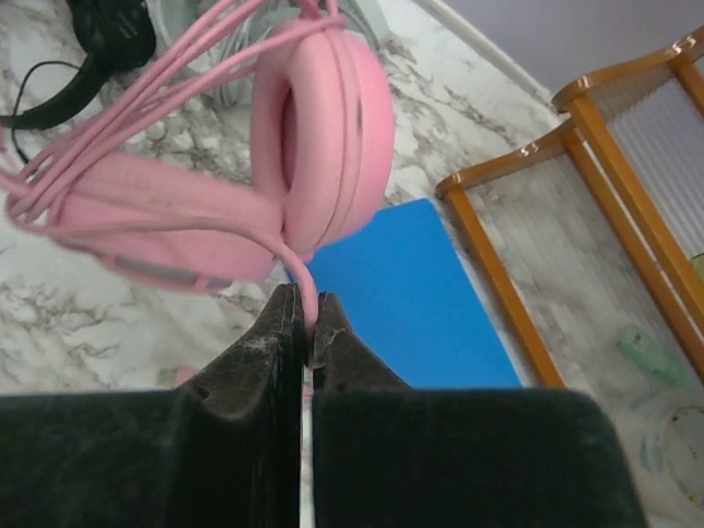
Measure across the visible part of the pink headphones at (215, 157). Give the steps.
Actual size ~ 16.0 cm
Edges: (63, 245), (379, 64)
Apparent size = sqrt((379 - 63)**2 + (245 - 64)**2) = 364 px
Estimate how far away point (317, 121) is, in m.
0.215
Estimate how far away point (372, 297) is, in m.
0.438
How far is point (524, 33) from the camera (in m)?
0.558
